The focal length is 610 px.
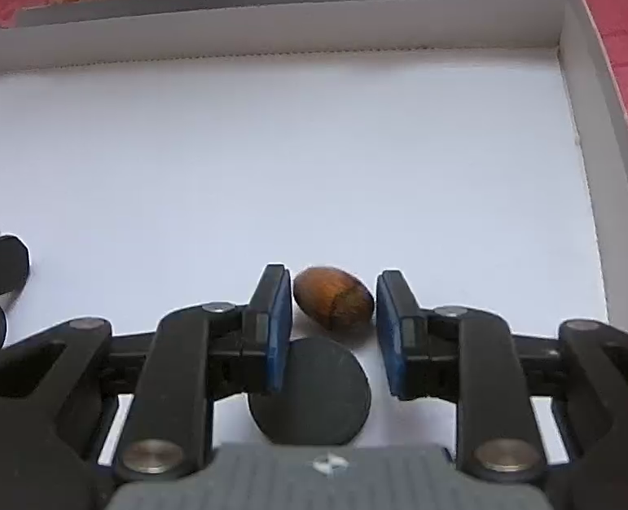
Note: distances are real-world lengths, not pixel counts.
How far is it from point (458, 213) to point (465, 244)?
0.012m

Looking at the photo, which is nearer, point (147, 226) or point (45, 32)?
point (147, 226)

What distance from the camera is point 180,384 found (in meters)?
0.077

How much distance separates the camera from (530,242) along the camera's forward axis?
184 millimetres

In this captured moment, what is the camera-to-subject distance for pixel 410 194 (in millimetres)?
201

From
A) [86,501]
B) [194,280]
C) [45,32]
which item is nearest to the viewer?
[86,501]

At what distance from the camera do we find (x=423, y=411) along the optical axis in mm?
163

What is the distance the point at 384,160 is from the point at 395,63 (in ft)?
0.163

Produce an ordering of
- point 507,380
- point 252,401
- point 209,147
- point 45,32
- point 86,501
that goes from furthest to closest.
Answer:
point 45,32 → point 209,147 → point 252,401 → point 507,380 → point 86,501

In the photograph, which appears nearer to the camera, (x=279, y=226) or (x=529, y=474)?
(x=529, y=474)

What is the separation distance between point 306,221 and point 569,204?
8.8 cm

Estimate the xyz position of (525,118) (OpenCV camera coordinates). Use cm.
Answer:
(7.7, -4.8, 20.8)

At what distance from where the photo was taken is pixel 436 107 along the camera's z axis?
218mm

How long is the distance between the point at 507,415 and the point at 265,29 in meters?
0.207

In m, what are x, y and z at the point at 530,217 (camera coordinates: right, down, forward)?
(0.070, -0.011, 0.188)

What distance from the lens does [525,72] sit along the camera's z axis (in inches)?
8.62

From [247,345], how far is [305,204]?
0.109 meters

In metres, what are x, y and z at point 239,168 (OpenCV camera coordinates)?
(-0.027, -0.031, 0.218)

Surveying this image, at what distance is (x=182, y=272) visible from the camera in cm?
19.9

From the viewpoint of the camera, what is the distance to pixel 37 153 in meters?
0.239

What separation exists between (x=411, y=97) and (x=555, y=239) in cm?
7.9

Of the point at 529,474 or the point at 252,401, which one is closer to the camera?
the point at 529,474

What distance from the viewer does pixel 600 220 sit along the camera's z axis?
0.580ft
